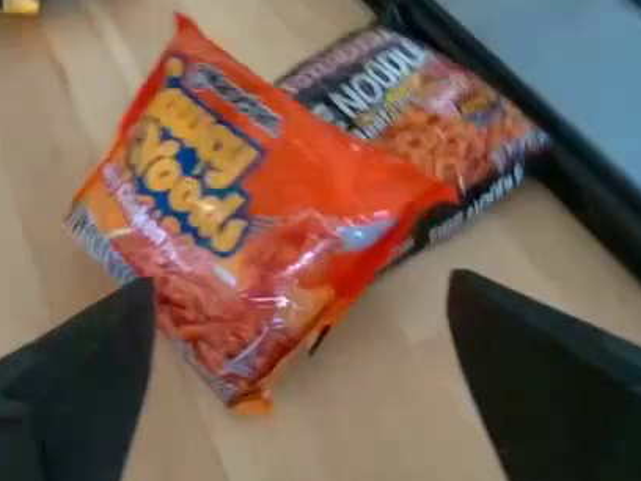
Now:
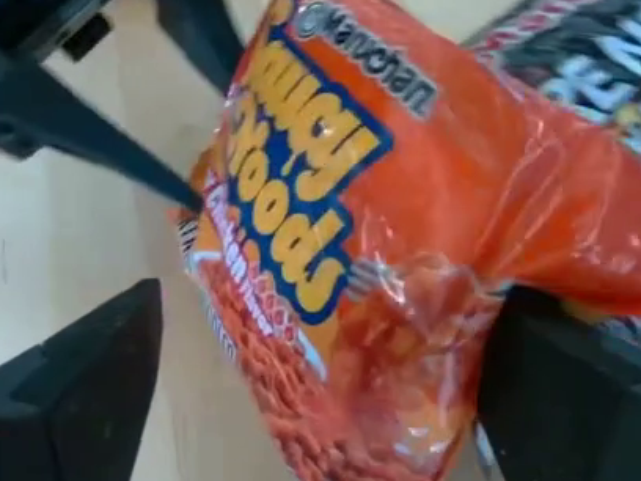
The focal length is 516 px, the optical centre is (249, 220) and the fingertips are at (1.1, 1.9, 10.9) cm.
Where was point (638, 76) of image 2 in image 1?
[348, 117]
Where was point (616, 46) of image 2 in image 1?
[339, 99]
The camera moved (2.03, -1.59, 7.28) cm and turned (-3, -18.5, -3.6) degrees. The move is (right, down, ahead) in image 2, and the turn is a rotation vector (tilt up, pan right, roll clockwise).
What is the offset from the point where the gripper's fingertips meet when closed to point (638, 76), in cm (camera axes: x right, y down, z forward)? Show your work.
Same point in image 1: (348, 117)
Lens distortion: small
With the camera's turn undone = (348, 117) rotated by (3, 18.5, 3.6) degrees = (550, 86)
Shift in x = 550 - 638 = -88 px
Pixels from centre = 550 - 249 = 301 px
Depth = (focal length · move right - pixels from centre · move ahead) / shift = (516 · 2.03 - 301 · 7.28) / (-88) = (1047.48 - 2191.28) / (-88) = -1143.8 / (-88) = 13.0 cm
Right of the camera ≈ 10.0 cm
Down from the camera ≈ -3.7 cm
Offset = (right, down, depth) - fingertips = (10.0, -3.7, 13.0) - (1.1, 1.9, 10.9) = (8.9, -5.6, 2.1) cm
Between the fingers? no
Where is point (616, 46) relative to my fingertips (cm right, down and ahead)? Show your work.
Same point in image 1: (339, 99)
Lens distortion: too large to triangulate
Depth by eye ≈ 13.2 cm
Right of the camera = (x - centre x) · depth / focal length = (616 - 249) · 13.2 / 516 = 9.4 cm
Down from the camera = (y - centre y) · depth / focal length = (46 - 220) · 13.2 / 516 = -4.5 cm
Offset = (right, down, depth) - fingertips = (9.4, -4.5, 13.2) - (1.1, 1.9, 10.9) = (8.3, -6.4, 2.3) cm
Between the fingers? no
